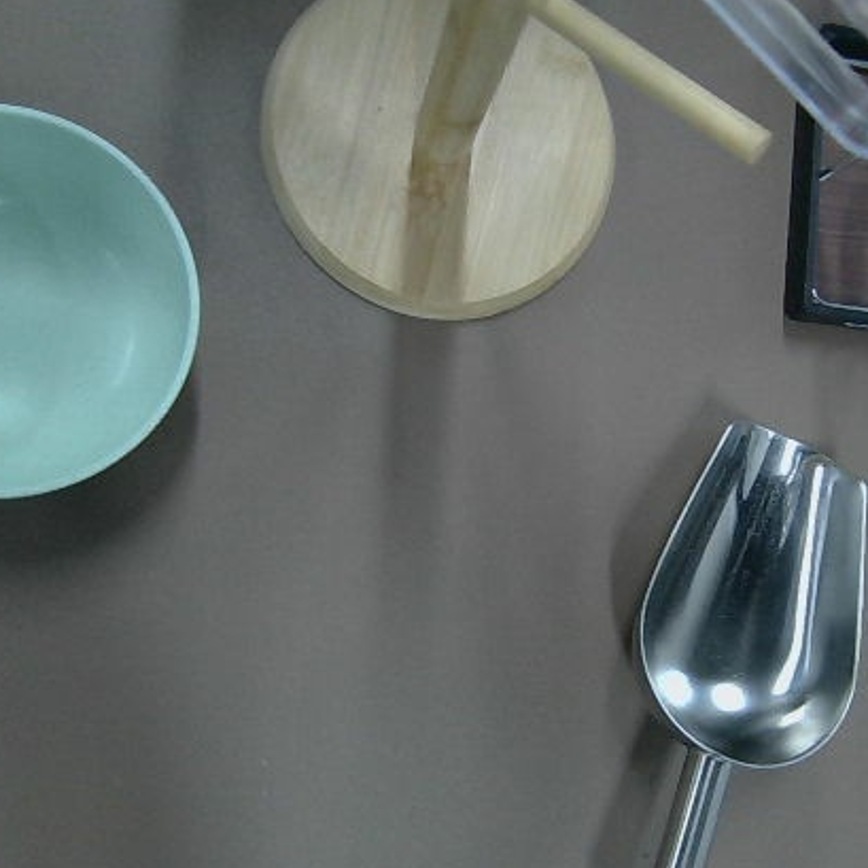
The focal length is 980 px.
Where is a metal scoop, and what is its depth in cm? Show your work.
Pixel: (750, 614)
Opposite edges: (660, 709), (838, 725)
Size in the image = √((838 − 660)² + (725 − 709)²) = 179 px
Actual size ≈ 7.3 cm
Depth = focal length × actual size / size in the image = 980 × 7.3 / 179 = 40.0 cm
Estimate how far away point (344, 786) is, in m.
0.40
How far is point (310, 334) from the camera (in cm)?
40.6
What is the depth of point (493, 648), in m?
0.41
